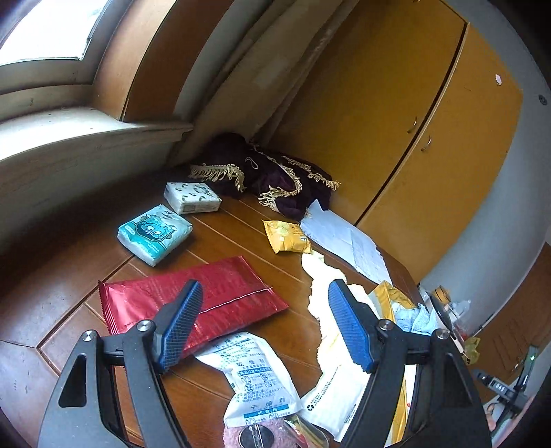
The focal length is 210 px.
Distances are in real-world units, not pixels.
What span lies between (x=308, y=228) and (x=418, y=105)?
0.57 meters

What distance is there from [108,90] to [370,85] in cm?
67.5

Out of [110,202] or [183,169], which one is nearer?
[110,202]

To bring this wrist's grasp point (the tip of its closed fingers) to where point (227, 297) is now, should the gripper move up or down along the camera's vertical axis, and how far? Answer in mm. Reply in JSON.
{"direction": "down", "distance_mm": 30}

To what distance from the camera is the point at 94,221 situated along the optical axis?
0.597 feet

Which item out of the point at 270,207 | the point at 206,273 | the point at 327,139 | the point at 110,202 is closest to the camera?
the point at 206,273

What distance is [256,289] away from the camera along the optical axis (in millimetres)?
214

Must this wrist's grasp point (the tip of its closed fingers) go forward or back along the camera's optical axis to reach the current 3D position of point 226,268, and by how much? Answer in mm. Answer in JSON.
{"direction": "forward", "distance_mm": 85}

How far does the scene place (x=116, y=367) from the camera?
0.10m

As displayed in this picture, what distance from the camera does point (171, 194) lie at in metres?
0.27

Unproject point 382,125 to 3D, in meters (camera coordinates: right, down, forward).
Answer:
(0.369, -0.318, 0.540)

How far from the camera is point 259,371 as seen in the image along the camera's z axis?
12.8 cm

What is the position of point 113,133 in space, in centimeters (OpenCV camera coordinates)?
(-16.3, -10.0, 16.9)

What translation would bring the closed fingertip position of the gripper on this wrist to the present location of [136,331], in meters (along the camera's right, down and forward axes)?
(-0.050, 0.006, -0.066)

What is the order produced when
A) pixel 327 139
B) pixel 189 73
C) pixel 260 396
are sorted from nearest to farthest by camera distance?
pixel 260 396 < pixel 189 73 < pixel 327 139

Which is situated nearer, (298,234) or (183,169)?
(298,234)

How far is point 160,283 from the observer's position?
15.8 cm

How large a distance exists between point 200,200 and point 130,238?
125mm

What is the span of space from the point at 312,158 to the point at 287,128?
0.12 m

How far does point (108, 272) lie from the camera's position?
15.3 cm

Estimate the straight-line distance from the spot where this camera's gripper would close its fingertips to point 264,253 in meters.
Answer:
0.17

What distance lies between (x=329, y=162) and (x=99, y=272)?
647 millimetres

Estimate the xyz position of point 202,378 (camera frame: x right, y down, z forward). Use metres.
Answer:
(-0.048, 0.116, 0.127)

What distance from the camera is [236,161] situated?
379mm

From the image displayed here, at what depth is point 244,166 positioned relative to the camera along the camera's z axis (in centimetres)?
40.1

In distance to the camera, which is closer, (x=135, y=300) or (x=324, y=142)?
(x=135, y=300)

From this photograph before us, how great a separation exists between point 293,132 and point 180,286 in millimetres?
588
